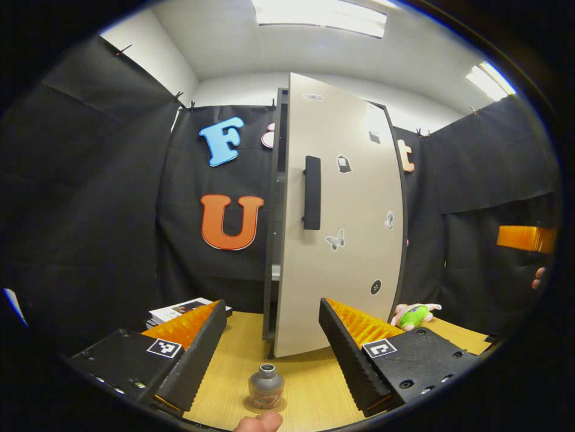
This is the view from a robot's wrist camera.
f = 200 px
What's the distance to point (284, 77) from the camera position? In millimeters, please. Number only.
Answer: 1408
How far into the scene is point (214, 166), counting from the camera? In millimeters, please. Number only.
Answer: 899
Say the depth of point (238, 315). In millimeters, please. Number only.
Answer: 730
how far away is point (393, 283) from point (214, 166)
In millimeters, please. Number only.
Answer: 945
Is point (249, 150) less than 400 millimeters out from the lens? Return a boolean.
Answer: false
